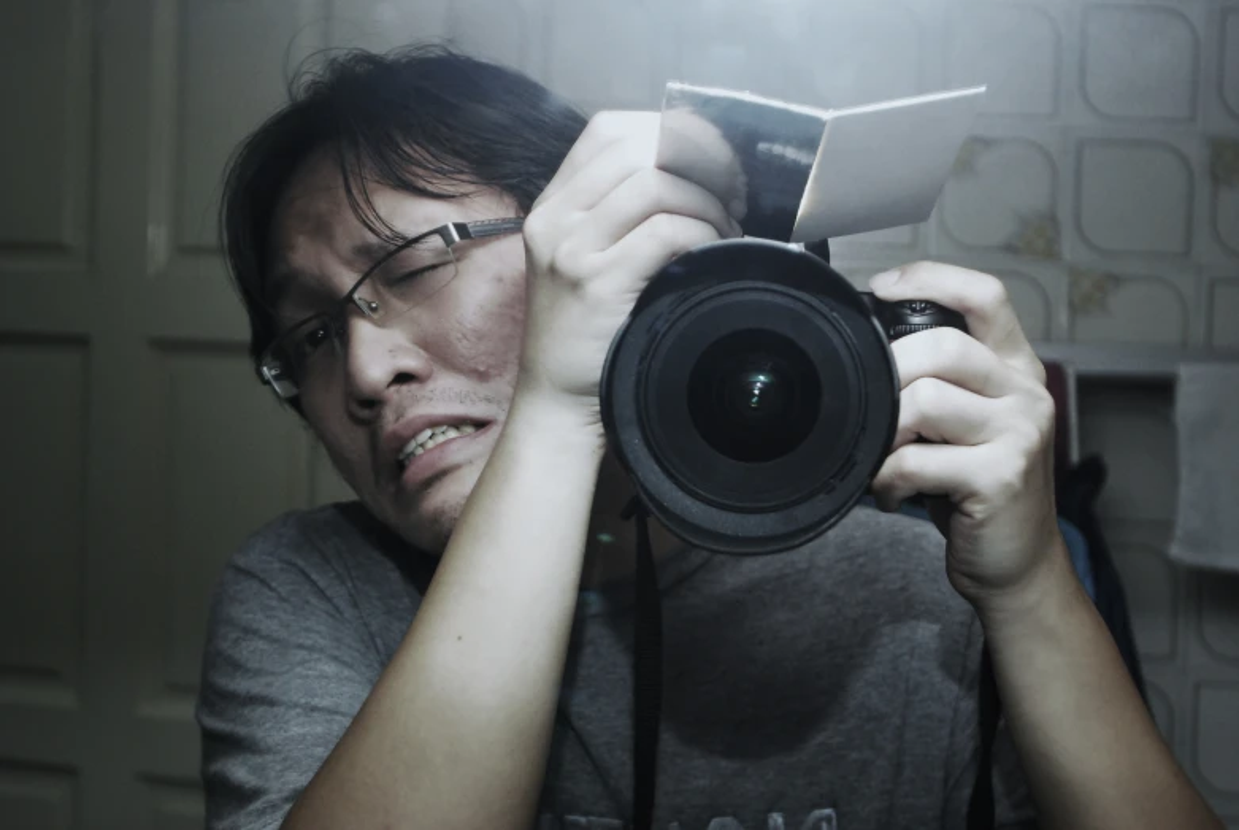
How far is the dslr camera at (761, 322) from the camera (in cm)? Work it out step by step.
Opposite edges: (756, 95), (756, 556)
True size: about 21.1 cm
Size in pixels = 556 - 95 = 461 px
Focal length: about 920 px
Depth = focal length * true size / size in pixels = 920 * 21.1 / 461 = 42.1 cm
